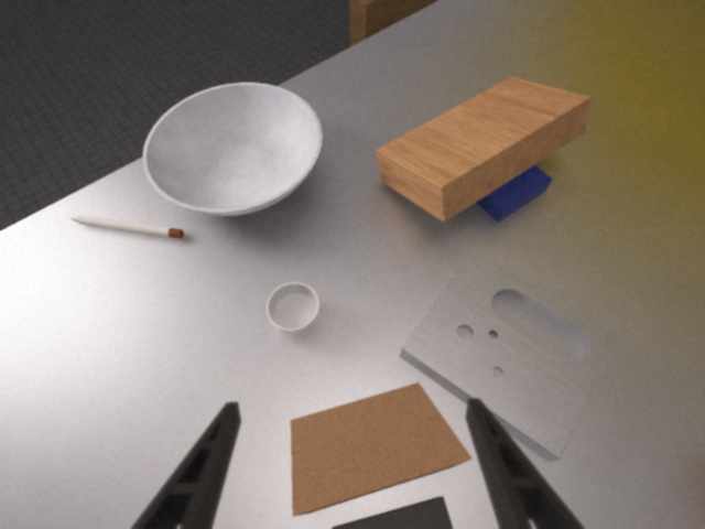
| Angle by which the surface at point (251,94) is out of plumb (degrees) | 27° |
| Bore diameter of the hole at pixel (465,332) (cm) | 1.2 cm |
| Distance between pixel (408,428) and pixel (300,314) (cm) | 11.7 cm |
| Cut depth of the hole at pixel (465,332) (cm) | 0.5 cm |
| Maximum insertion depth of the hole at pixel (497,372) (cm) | 0.3 cm |
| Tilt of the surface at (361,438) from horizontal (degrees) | 49° |
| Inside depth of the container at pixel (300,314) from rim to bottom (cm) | 1.5 cm |
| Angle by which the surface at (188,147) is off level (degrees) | 39° |
